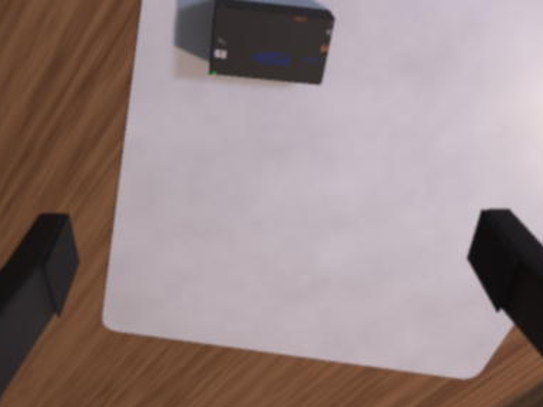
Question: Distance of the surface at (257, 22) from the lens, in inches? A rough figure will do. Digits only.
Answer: 11

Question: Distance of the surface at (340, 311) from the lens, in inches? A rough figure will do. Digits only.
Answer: 17

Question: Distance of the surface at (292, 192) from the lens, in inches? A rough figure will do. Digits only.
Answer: 15

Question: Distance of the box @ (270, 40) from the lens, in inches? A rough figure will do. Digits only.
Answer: 11

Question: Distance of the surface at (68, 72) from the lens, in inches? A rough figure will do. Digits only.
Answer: 12

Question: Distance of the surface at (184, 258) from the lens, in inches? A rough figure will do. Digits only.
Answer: 16

